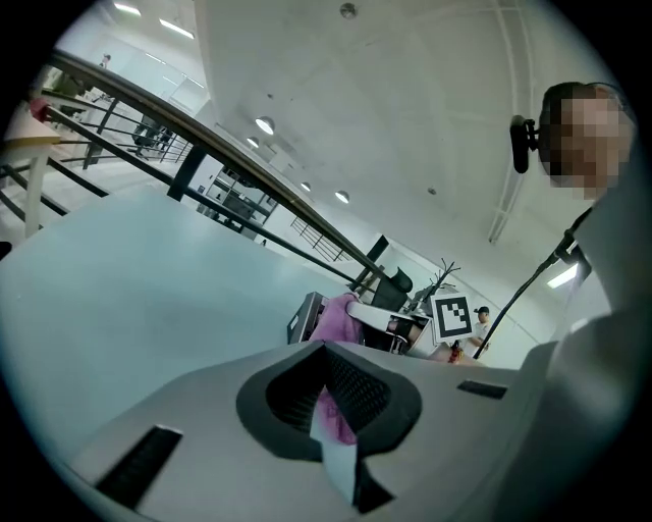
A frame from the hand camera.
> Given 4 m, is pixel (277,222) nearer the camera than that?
No
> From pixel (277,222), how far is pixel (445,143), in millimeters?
Best guess: 6302 mm.
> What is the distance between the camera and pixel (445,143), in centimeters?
The camera is 177.0 cm from pixel (445,143).
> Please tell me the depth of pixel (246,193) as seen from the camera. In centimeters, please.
Its depth is about 556.4 cm.
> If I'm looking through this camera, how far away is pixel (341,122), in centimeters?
The depth is 267.1 cm.
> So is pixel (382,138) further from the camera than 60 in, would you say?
Yes
